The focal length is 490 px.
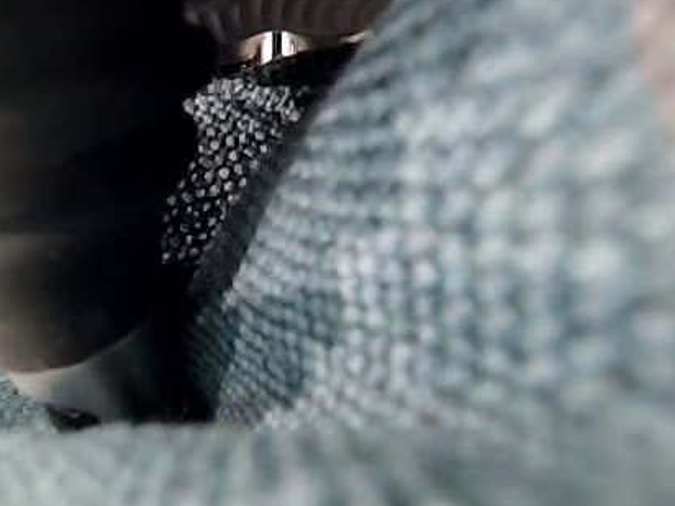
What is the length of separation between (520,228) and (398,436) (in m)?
0.015

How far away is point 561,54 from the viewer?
0.029 meters

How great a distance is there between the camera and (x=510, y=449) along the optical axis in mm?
32

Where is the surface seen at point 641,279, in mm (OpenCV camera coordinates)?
(15, 1, 26)

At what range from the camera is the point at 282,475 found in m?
0.032

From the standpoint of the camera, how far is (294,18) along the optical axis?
6.6 cm

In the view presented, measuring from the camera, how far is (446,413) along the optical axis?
0.035 meters

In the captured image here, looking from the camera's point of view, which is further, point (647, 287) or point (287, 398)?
point (287, 398)

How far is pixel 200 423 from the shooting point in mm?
68

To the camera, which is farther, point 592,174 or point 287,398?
point 287,398

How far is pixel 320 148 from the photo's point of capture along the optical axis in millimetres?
42

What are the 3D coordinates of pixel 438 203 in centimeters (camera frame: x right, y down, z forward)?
(0.7, -0.3, 3.5)

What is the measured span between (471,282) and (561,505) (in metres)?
0.013

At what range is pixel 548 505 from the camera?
0.028 metres

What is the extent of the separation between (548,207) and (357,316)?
0.018 metres

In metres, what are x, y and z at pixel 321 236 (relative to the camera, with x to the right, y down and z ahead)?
(-0.001, -0.001, 0.043)

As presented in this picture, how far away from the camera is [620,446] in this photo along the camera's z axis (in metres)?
0.028
